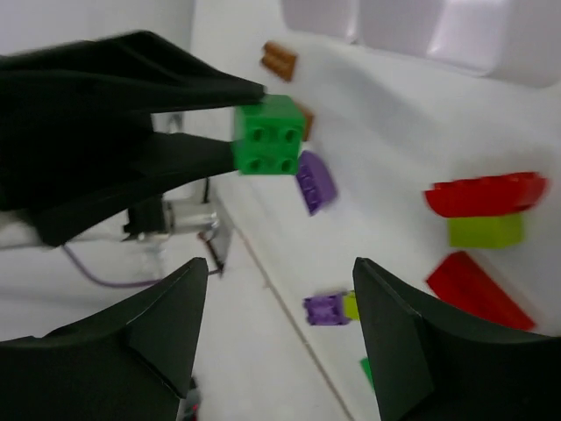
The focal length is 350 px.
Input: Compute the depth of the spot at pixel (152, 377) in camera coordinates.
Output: I'd estimate 9 cm.
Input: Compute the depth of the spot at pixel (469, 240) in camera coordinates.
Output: I'd estimate 21 cm.
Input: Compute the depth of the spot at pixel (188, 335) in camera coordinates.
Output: I'd estimate 12 cm.
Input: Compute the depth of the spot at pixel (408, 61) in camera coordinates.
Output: I'd estimate 27 cm.
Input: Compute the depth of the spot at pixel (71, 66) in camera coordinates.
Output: I'd estimate 16 cm.
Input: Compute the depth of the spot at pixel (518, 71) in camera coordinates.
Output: I'd estimate 17 cm.
